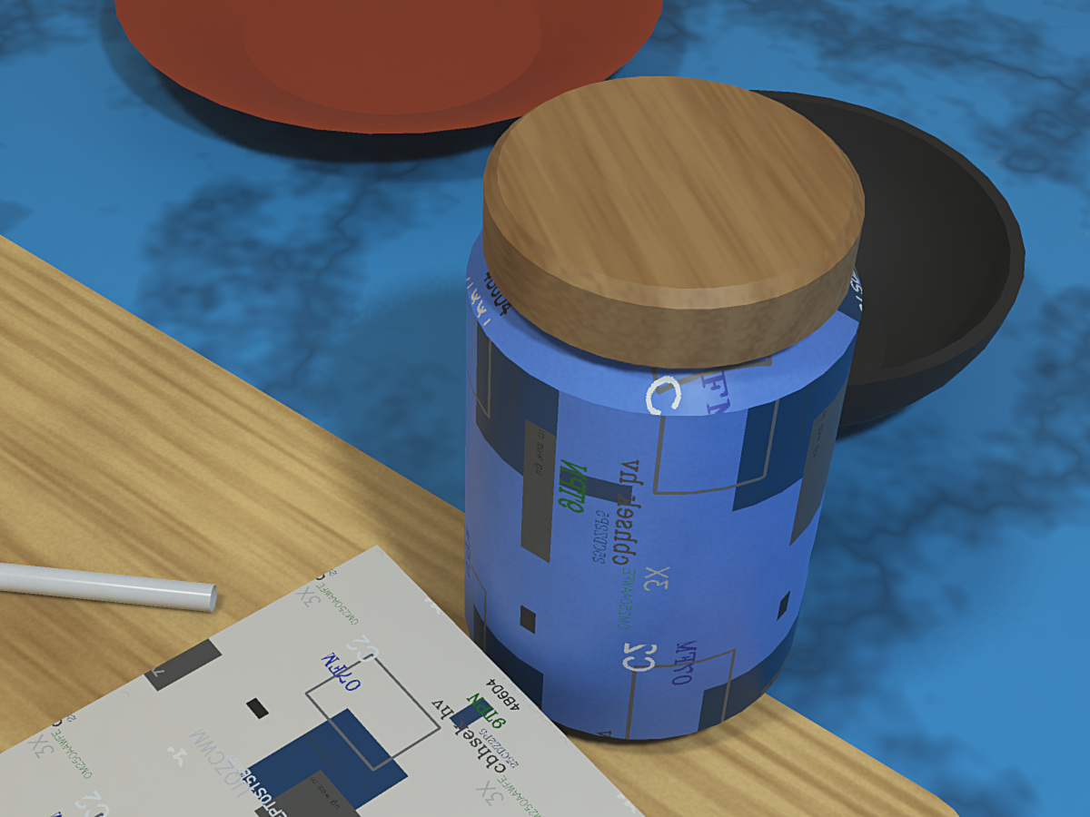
Q: Taking depth into account, what's the distance between the jar at <653, 397> and the spot at <681, 651>? Report lengths in meters. Just the number.
A: 0.057
Q: The spot at <462, 542> vs the spot at <565, 170>: is the first one farther from the camera?
A: yes
Q: Would you say the jar at <653, 397> is behind the spot at <805, 625>, depth-wise, from the camera's view?
A: no
Q: How much distance lies between the spot at <462, 542> and the spot at <622, 142>, point to point? Report lengths in meters. Just the number.
A: 0.108
Q: Distance of the spot at <606, 789> from the lens? Report lengths in meters. Just the number.
A: 0.288
Q: Check whether the distance from the camera to the spot at <622, 142> exceeds 0.38 metres.
A: no
Q: Determine the distance from the spot at <606, 789> to the spot at <1089, 700>. Report lengths in meters. Just the number.
A: 0.098
